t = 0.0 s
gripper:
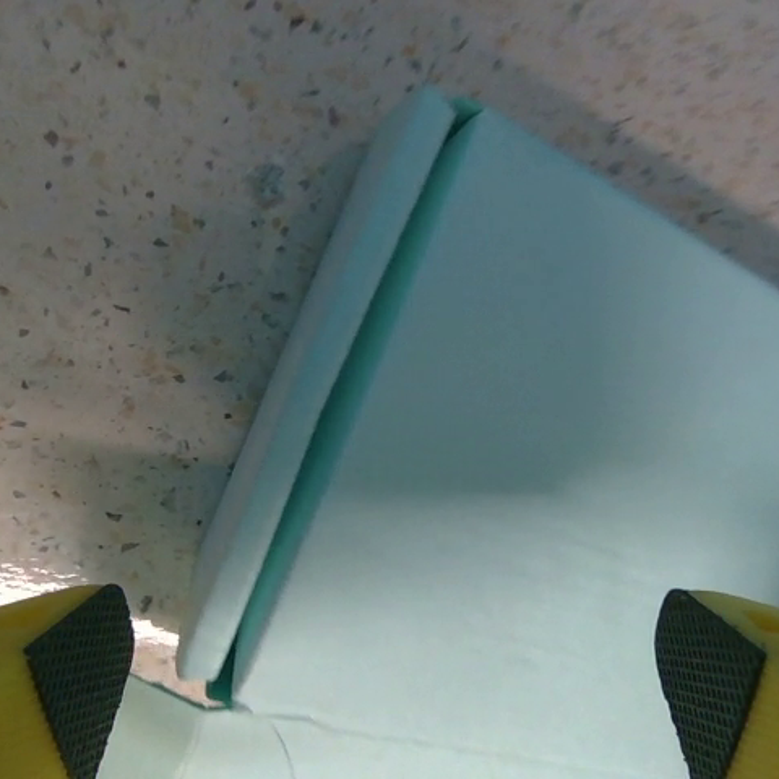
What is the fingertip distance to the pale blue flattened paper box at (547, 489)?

About 4.1 cm.

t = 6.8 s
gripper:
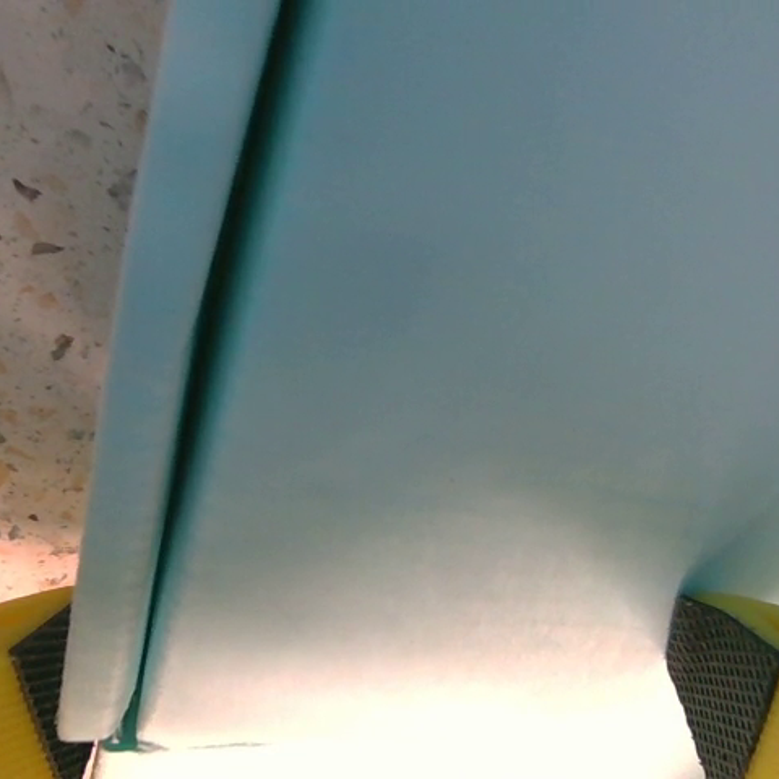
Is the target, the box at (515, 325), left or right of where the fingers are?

Right.

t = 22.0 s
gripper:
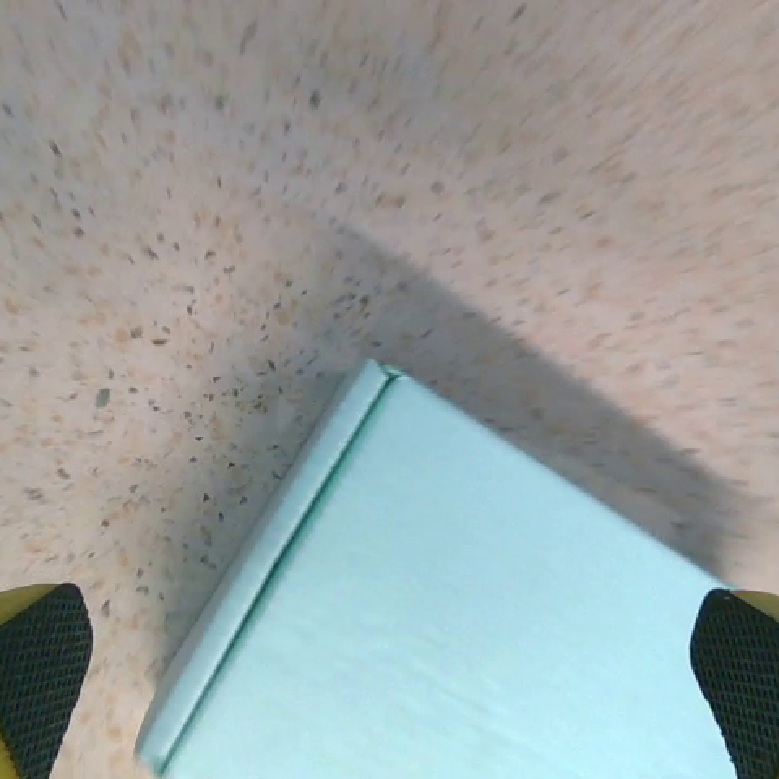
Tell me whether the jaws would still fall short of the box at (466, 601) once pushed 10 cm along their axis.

Nope.

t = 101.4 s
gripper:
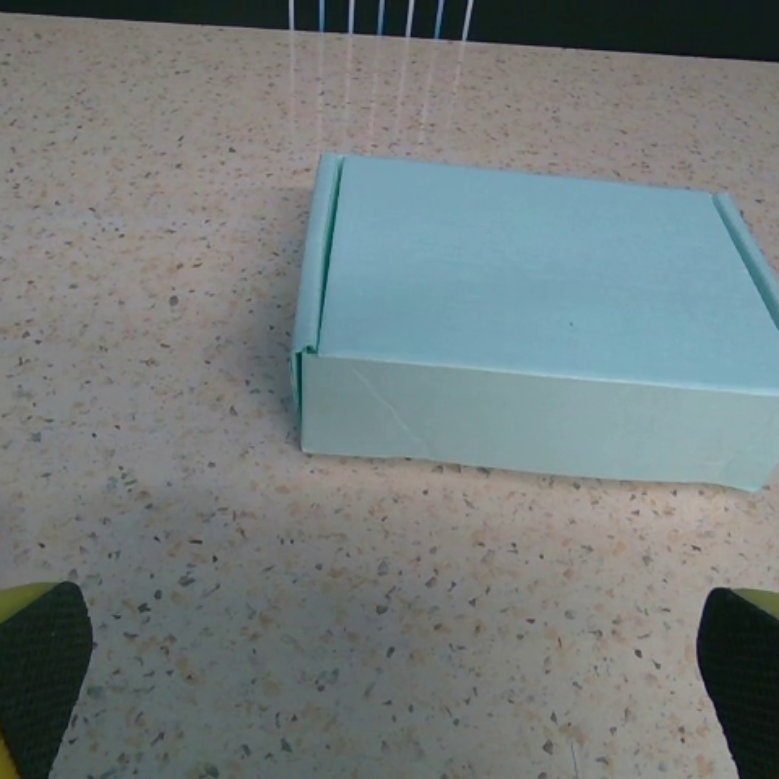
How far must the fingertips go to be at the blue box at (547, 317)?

About 11.7 cm.

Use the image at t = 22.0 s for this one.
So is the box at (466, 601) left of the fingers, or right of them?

Right.

